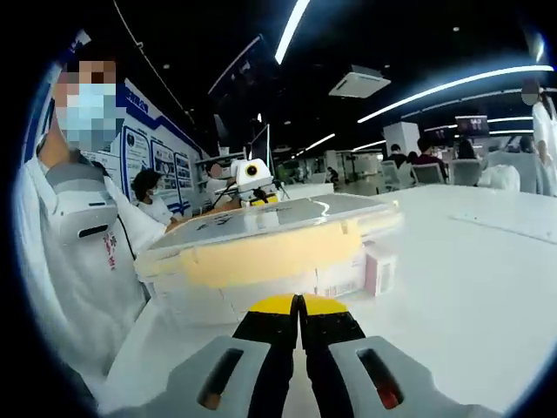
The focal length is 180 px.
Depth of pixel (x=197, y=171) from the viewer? 460.6 cm
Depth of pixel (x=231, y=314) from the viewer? 14.6 cm
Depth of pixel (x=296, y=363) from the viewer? 9.7 cm
